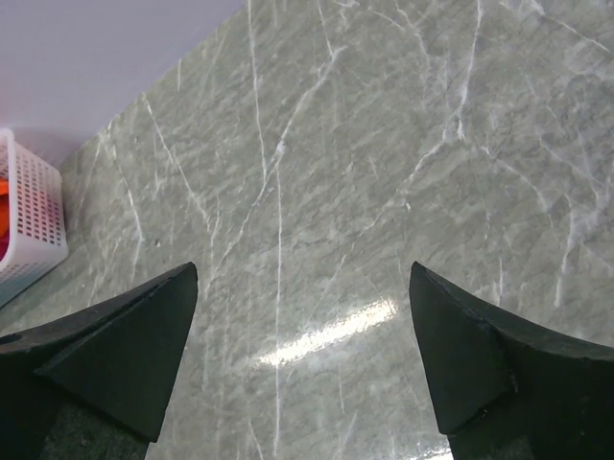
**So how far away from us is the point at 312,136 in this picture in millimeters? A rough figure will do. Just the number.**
462

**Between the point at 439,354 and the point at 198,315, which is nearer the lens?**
point at 439,354

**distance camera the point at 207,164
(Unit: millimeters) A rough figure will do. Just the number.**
536

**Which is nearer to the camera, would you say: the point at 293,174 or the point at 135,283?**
point at 293,174

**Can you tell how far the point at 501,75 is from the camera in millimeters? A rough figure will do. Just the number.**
372

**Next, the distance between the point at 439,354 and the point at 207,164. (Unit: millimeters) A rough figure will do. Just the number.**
481

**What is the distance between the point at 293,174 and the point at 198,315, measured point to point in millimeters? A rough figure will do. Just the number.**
218

